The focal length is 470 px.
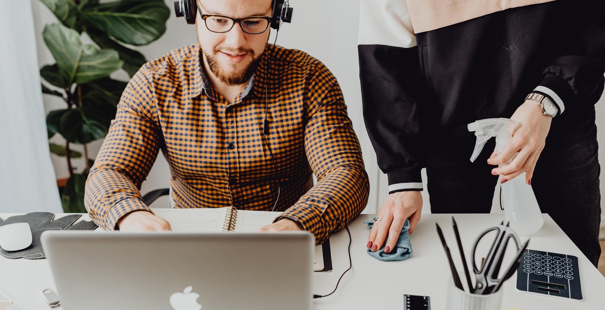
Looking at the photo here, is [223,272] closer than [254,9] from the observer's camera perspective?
Yes

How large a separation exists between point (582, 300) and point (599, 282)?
84mm

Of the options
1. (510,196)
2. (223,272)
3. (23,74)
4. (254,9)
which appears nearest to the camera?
(223,272)

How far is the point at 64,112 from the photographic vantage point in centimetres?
199

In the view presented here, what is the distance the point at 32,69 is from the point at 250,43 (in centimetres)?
113

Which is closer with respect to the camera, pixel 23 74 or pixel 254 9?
pixel 254 9

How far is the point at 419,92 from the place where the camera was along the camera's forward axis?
4.10ft

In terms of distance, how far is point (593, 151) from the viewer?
3.96 feet

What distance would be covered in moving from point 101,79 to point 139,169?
94 centimetres

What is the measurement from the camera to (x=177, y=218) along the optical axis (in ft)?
3.69

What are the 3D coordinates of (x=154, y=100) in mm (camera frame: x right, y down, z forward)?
(-416, -152, 1315)

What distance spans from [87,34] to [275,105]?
1.17m

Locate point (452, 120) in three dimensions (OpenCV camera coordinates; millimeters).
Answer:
(390, -91, 1217)

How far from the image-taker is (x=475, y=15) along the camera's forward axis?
1.13 metres

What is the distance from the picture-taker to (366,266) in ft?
3.13

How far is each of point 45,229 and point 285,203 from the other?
0.64m

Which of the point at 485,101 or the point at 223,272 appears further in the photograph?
the point at 485,101

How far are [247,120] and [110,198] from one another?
420 millimetres

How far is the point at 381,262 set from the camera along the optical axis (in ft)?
3.17

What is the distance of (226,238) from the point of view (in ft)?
2.07

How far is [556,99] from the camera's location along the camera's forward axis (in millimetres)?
1061

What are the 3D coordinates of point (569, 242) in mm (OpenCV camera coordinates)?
(590, 195, 1034)

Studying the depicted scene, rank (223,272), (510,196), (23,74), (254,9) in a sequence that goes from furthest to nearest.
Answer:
(23,74), (254,9), (510,196), (223,272)
